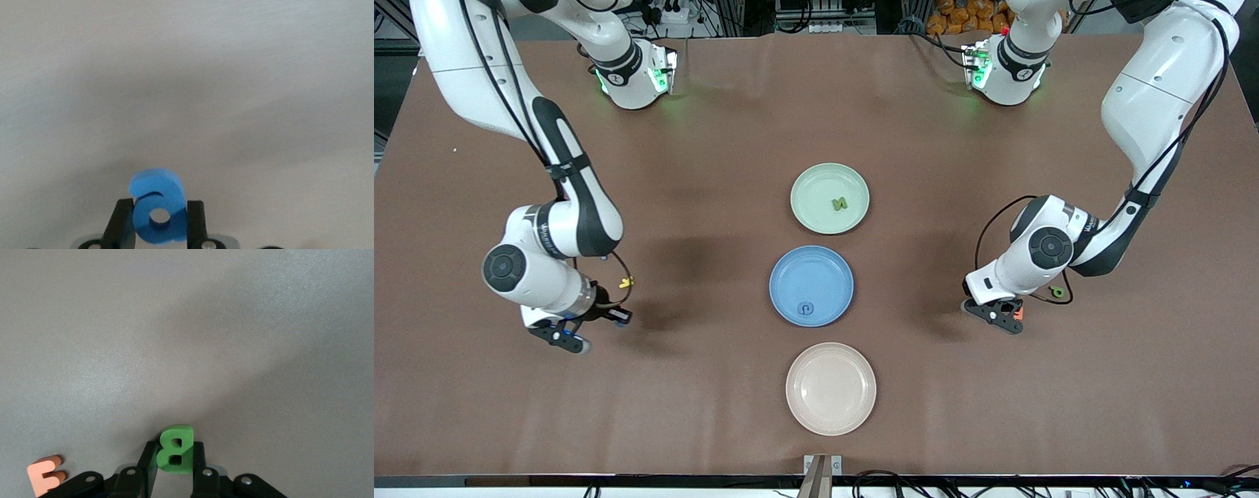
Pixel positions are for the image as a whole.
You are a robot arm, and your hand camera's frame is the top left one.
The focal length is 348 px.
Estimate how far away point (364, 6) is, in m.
0.197
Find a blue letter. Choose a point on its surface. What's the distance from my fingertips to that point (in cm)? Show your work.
Where the fingertips would meet: pixel (160, 218), depth ≈ 16.4 cm
Blue letter: pixel (158, 205), depth ≈ 14.5 cm
Ahead = object depth - fingertip depth = 14.5 - 16.4 = -1.9 cm
Right of the fingertips ≈ 0.0 cm
Down from the fingertips ≈ -1.2 cm
Straight-line distance = √(ahead² + right² + down²) = √((-1.9)² + 0.0² + (-1.2)²) = 2.2 cm
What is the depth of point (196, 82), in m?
0.209
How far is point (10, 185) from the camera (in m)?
0.225
